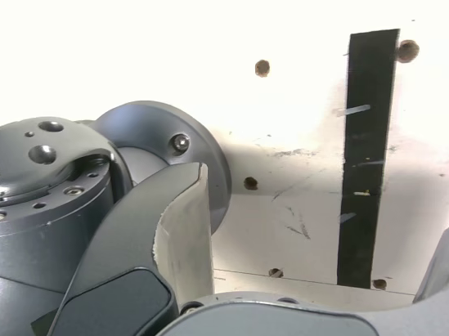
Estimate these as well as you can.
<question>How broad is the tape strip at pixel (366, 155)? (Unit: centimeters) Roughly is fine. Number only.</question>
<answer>2</answer>
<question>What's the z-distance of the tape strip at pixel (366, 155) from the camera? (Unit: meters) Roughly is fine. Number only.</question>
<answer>0.17</answer>
